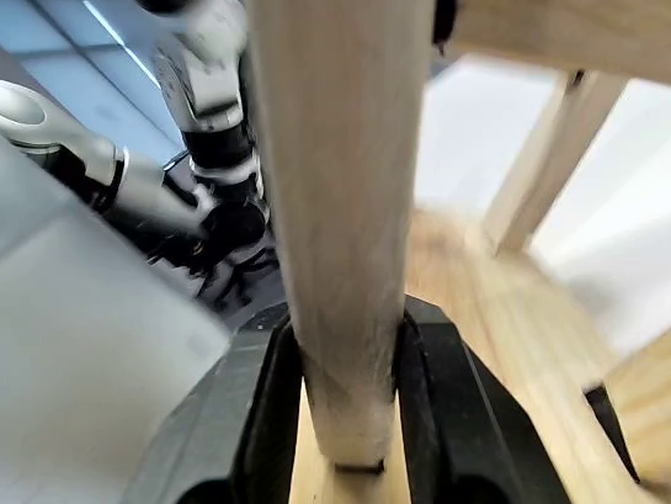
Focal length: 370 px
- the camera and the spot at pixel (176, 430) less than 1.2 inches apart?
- nope
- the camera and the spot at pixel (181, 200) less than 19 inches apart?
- yep
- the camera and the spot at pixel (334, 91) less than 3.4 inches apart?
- yep
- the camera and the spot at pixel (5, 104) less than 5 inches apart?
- nope
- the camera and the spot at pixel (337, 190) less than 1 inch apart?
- nope
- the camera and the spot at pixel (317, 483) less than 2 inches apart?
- nope
